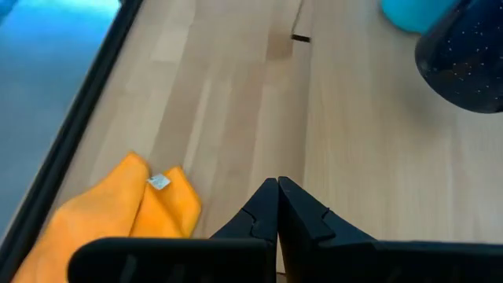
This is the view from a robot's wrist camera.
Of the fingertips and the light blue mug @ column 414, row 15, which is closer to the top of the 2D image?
The light blue mug @ column 414, row 15.

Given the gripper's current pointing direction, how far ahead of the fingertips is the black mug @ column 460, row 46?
0.095 meters.

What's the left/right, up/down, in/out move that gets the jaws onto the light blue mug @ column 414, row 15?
0.166 meters to the right / 0.094 meters up / 0.213 meters forward.

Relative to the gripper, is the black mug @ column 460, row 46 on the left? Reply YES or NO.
NO.

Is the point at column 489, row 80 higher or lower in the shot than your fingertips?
Higher.

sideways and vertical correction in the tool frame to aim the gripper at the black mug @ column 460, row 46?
0.135 meters to the right / 0.059 meters up.

